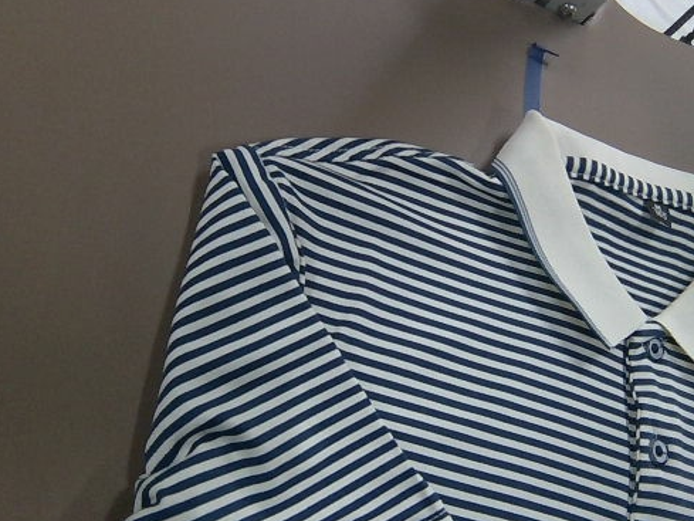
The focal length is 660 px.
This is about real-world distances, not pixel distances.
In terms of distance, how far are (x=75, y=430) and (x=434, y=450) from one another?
5.04 inches

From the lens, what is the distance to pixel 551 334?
0.294 m

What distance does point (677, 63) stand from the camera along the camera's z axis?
408mm

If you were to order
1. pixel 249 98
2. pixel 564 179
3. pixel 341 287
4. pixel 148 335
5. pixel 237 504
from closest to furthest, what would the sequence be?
1. pixel 237 504
2. pixel 148 335
3. pixel 341 287
4. pixel 249 98
5. pixel 564 179

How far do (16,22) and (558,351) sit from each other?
0.853 ft

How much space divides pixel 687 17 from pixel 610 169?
0.655ft

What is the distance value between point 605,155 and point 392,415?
0.613ft

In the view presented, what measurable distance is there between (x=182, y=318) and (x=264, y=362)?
33mm

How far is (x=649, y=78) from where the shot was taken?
0.393 meters

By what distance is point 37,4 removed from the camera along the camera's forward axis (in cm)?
26.9

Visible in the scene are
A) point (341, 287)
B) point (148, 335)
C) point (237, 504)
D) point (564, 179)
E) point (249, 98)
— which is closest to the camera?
point (237, 504)

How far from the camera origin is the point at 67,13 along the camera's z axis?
272 millimetres

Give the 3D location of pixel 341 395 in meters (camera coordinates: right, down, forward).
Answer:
(-0.002, 0.050, 0.243)

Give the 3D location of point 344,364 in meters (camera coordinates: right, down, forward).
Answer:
(-0.001, 0.039, 0.247)

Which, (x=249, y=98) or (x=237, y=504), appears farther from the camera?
(x=249, y=98)

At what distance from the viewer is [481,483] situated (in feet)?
0.830

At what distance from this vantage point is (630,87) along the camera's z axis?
0.384 m

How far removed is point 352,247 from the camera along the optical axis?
27.4 centimetres

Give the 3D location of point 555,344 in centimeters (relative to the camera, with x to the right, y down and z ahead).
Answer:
(9.4, 3.8, 29.2)

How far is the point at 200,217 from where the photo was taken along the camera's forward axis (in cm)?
25.3

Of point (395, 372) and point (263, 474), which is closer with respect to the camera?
point (263, 474)

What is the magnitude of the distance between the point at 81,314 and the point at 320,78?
0.148 metres

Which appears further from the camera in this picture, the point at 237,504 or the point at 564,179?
the point at 564,179
